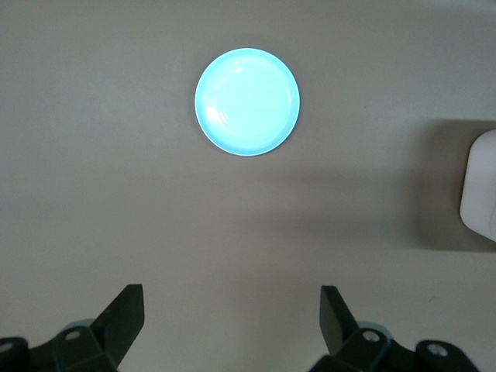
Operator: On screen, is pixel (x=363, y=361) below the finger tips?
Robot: yes
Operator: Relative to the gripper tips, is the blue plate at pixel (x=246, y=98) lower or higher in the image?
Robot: higher
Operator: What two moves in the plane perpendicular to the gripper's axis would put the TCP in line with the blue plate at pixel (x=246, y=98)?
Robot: right 0.3 cm; up 19.1 cm
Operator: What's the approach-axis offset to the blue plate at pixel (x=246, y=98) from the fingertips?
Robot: 39.3 cm
